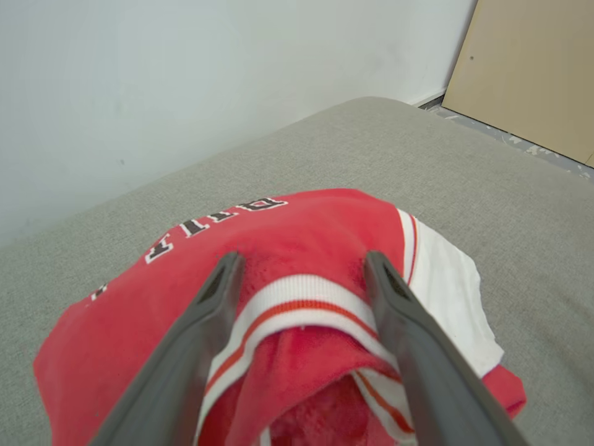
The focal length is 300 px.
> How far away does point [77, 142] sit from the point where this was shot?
46.5 centimetres.
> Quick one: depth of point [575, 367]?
22.2 centimetres.
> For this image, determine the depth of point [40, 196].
46.8 centimetres.
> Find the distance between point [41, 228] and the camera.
49.5 centimetres.
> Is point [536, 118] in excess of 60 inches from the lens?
Nope.
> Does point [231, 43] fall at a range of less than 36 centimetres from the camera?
Nope.
